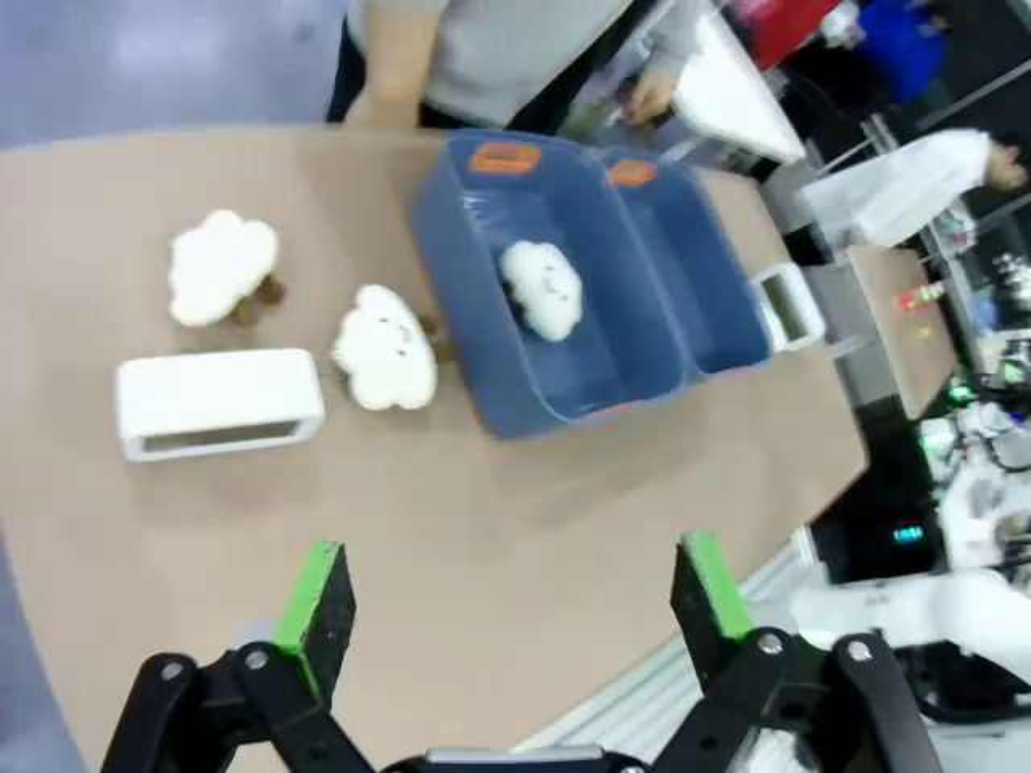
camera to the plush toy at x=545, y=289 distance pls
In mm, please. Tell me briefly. Somewhere near 530 millimetres.
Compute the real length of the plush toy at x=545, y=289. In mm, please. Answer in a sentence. I'd put the plush toy at x=545, y=289 at 98 millimetres.
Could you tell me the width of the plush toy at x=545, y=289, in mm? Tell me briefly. About 65 millimetres, judging by the image.
